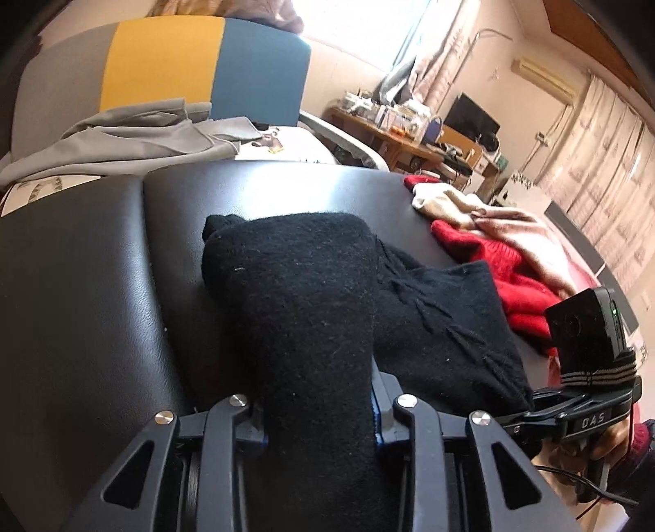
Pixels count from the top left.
How far does point 349,305 lie from the point of view of this shot, in cm? Return JSON.
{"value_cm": 9.5}
Next, the distance between point 149,408 and point 301,174. In cm, please. Return JSON.
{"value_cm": 38.3}
What's the z-distance of point 111,274 from the camera, in cm? Return JSON.
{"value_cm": 15.9}
distance from camera to point 301,174, in cm? Return JSON.
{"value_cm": 38.7}
